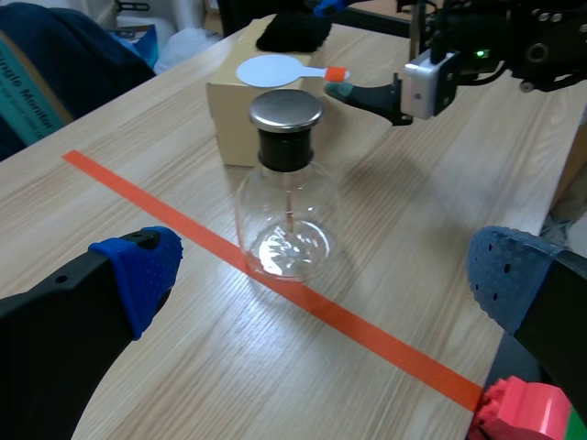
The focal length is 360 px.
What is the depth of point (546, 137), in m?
0.433
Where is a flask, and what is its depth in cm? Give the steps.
Position in the image: (288, 196)
Opposite edges: (241, 184), (336, 185)
Size in pixels = √((336 - 241)² + (185 - 184)²) = 95 px
Actual size ≈ 7.5 cm
Depth = focal length · actual size / size in pixels = 360 · 7.5 / 95 = 28.4 cm
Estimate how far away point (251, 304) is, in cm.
30.9
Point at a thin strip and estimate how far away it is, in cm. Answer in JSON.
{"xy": [406, 357], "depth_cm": 27.4}
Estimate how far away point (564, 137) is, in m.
0.432
